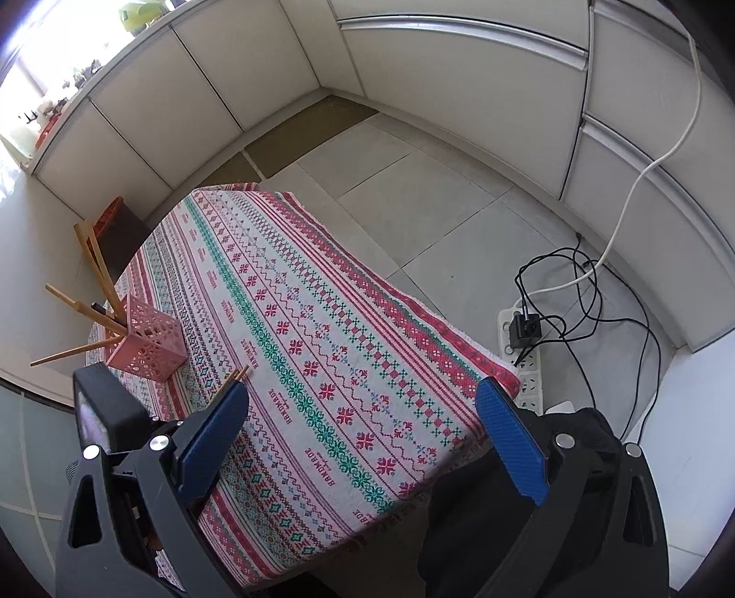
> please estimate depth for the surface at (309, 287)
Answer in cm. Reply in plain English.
Looking through the camera, the surface at (309, 287) is about 30.0cm away.
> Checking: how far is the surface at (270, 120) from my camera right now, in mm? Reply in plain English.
The range from the camera to the surface at (270, 120) is 1025mm.
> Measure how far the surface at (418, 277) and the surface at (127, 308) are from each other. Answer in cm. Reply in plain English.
Measured in 3D, the distance from the surface at (418, 277) to the surface at (127, 308) is 50.6cm.
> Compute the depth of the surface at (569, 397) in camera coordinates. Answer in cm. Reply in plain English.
The distance from the camera to the surface at (569, 397) is 37.9cm.
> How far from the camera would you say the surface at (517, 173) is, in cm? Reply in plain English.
Measured from the camera, the surface at (517, 173) is 53.3cm away.
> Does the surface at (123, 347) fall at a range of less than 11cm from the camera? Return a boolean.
False
